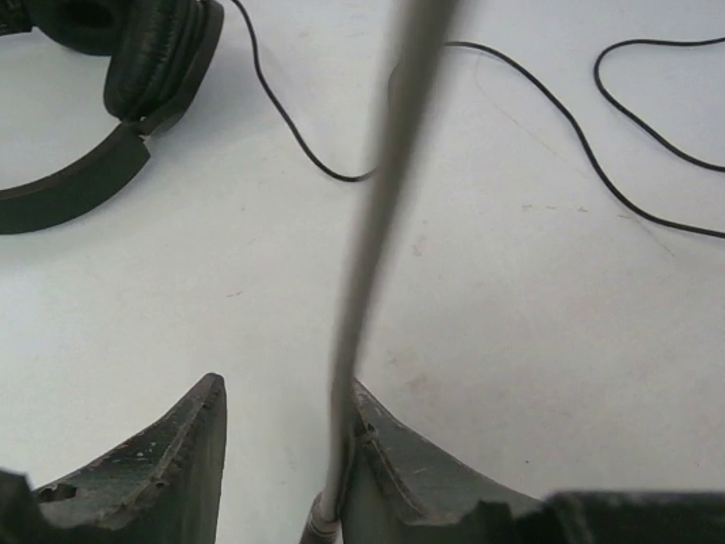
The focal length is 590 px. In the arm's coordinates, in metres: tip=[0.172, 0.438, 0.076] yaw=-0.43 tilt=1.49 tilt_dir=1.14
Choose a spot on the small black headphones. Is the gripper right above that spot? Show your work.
Small black headphones: at (156, 29)
Spot straight below the gripper: (277, 479)
Gap right in the picture ≈ -0.051 m
Gap up in the picture ≈ 0.172 m
Picture right, in the arm's axes = (cos(yaw), sin(yaw)) = (cos(-0.43), sin(-0.43)) = (0.909, -0.417)
Picture up, in the arm's axes = (-sin(yaw), cos(yaw)) = (0.417, 0.909)
Move = gap right × picture right + gap up × picture up = -0.051 × (0.909, -0.417) + 0.172 × (0.417, 0.909) = (0.025, 0.178) m
Goal = tip + move = (0.172, 0.438) + (0.025, 0.178) = (0.197, 0.616) m
Length of the move = √(0.025² + 0.178²) = 0.180 m
Lined up (within 0.02 m)? 0.180 ≥ 0.02, so no
